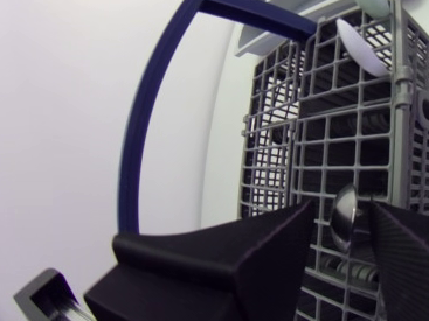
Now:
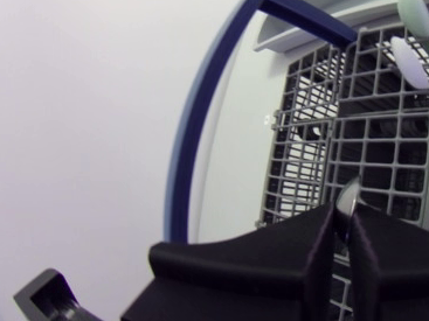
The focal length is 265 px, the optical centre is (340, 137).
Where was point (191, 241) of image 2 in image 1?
hidden
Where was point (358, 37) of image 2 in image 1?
[317, 29]
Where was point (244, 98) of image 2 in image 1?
[230, 105]
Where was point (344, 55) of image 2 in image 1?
[305, 49]
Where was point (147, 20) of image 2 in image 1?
[130, 35]
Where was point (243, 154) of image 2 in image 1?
[232, 162]
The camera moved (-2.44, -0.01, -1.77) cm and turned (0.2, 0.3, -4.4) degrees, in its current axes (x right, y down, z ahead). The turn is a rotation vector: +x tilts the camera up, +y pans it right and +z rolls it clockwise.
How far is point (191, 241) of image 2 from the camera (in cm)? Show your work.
Match in image 1: hidden, so can't triangulate
Estimated depth ≈ 58.7 cm
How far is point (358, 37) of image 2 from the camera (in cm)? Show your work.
Match in image 1: (317, 29)
Lens distortion: too large to triangulate
Estimated depth ≈ 18.3 cm
